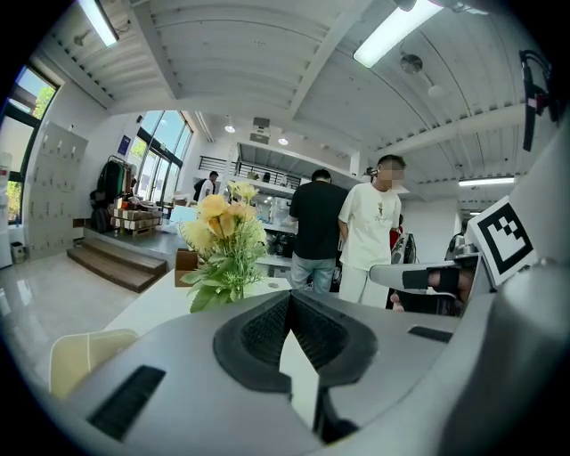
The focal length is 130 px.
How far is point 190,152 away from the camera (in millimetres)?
4756

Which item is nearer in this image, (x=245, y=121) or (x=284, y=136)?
(x=245, y=121)

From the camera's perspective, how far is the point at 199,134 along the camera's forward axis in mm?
4902

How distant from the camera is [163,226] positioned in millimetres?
2560

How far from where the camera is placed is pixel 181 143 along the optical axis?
13.834ft

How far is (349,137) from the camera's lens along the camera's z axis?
2069 mm

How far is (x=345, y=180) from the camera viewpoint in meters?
1.774

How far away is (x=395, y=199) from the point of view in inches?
35.84

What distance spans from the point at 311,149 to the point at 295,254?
718.3cm

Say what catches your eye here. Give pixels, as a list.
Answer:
- flowers (223, 240)

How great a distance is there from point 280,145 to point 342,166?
373.1 cm

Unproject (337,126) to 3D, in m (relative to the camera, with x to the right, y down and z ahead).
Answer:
(0.853, -1.708, 1.904)

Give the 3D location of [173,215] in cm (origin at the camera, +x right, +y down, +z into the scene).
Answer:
(-415.1, -40.2, 405.4)

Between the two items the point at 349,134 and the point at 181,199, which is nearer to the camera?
the point at 349,134

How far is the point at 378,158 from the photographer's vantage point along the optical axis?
7.554 feet

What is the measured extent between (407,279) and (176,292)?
614 millimetres

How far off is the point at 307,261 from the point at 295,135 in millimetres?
7379

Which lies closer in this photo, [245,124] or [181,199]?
[181,199]
